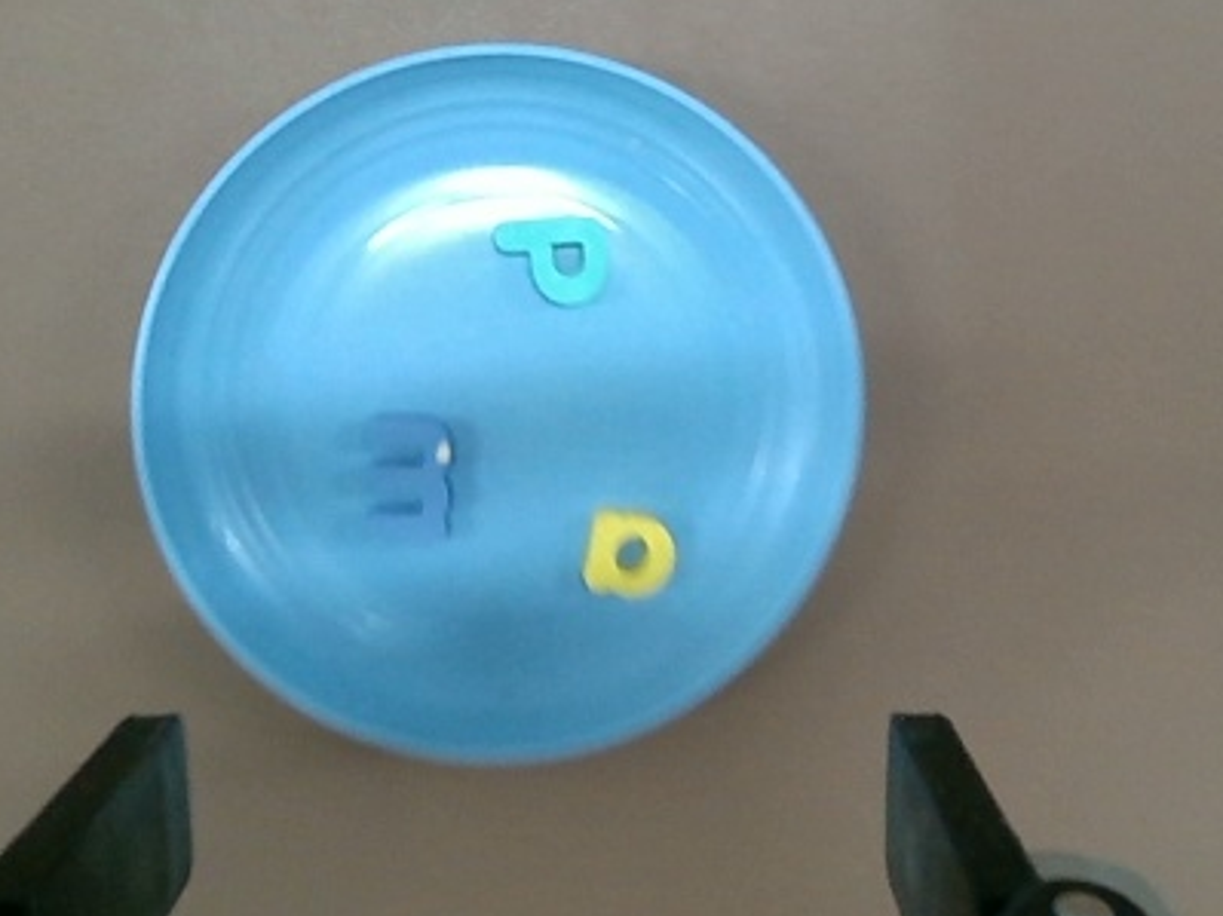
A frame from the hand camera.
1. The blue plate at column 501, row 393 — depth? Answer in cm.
34.1 centimetres
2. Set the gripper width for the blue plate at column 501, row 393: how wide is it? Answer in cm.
19.8 centimetres
